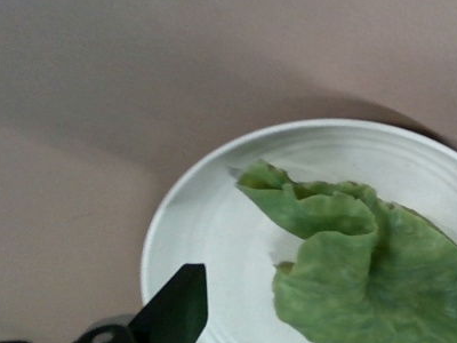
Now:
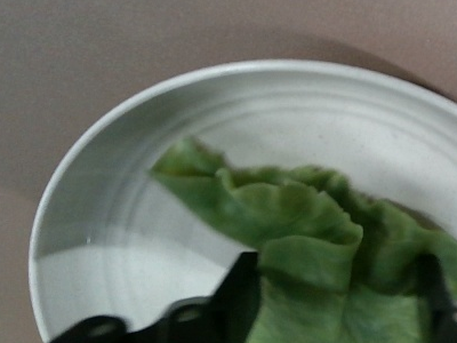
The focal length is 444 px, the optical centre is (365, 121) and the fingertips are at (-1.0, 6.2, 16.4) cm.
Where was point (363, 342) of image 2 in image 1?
[380, 308]
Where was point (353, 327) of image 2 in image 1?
[374, 297]
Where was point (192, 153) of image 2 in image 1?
[265, 173]
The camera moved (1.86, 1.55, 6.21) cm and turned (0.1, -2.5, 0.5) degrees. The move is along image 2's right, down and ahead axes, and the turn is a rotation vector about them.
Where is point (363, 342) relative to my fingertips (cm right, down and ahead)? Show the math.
Match in image 1: (380, 308)
Lens distortion: small
With the camera's turn undone = (380, 308) rotated by (-0.1, 2.5, -0.5) degrees = (401, 309)
Parallax in x = 401 - 363 = 38 px
Pixels from centre = 401 - 365 = 36 px
Depth = (focal length * move right - pixels from centre * move ahead) / parallax = (444 * 1.86 - 36 * 6.21) / 38 = (825.84 - 223.56) / 38 = 602.28 / 38 = 15.8 cm
Right of the camera = (x - centre x) * depth / focal length = (363 - 365) * 15.8 / 444 = -0.1 cm
Down from the camera = (y - centre y) * depth / focal length = (342 - 121) * 15.8 / 444 = 7.9 cm
Offset = (right, down, depth) - fingertips = (-0.1, 7.9, 15.8) - (-1.0, 6.2, 16.4) = (0.9, 1.7, -0.6) cm
Between the fingers? maybe
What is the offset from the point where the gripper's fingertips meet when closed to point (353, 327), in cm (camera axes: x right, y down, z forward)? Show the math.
Match in image 1: (374, 297)
Lens distortion: small
With the camera's turn undone = (374, 297) rotated by (-0.1, 2.5, -0.5) degrees = (395, 298)
Parallax in x = 395 - 353 = 42 px
Pixels from centre = 395 - 365 = 30 px
Depth = (focal length * move right - pixels from centre * move ahead) / parallax = (444 * 1.86 - 30 * 6.21) / 42 = (825.84 - 186.3) / 42 = 639.54 / 42 = 15.2 cm
Right of the camera = (x - centre x) * depth / focal length = (353 - 365) * 15.2 / 444 = -0.4 cm
Down from the camera = (y - centre y) * depth / focal length = (327 - 121) * 15.2 / 444 = 7.1 cm
Offset = (right, down, depth) - fingertips = (-0.4, 7.1, 15.2) - (-1.0, 6.2, 16.4) = (0.6, 0.9, -1.2) cm
Between the fingers? yes
